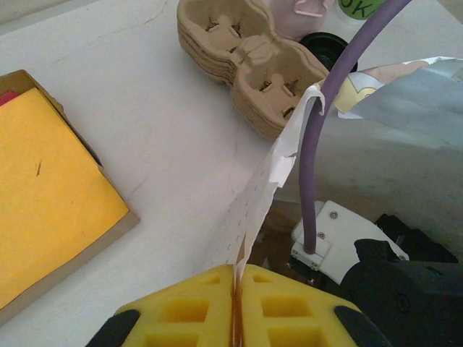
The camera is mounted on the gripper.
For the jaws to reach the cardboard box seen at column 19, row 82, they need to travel 24 centimetres left, 3 centimetres up and 26 centimetres forward.
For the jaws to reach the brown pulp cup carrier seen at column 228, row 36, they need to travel 1 centimetre left, 7 centimetres up and 35 centimetres forward.
